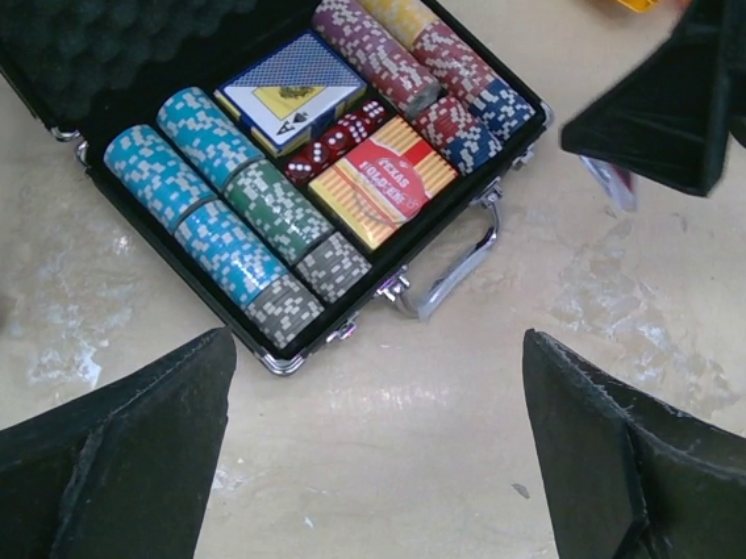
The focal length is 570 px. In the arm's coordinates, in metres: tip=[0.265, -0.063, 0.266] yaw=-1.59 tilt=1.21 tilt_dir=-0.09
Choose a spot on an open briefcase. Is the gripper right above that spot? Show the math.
Open briefcase: pixel (132, 7)
Where the gripper would land: (320, 415)
Error right in the image ~ -0.133 m
Error up in the image ~ 0.226 m
Image right, in the arm's axes = (cos(yaw), sin(yaw)) = (cos(-1.59), sin(-1.59)) = (-0.019, -1.000)
Image up, in the arm's axes = (-sin(yaw), cos(yaw)) = (1.000, -0.019)
Move = error right * image right + error up * image up = -0.133 * (-0.019, -1.000) + 0.226 * (1.000, -0.019) = (0.229, 0.129) m
Target = tip + move = (0.265, -0.063) + (0.229, 0.129) = (0.494, 0.066) m
Distance to move = sqrt(0.229**2 + 0.129**2) = 0.263 m
Lined up (within 0.02 m)? 0.263 >= 0.02, so no
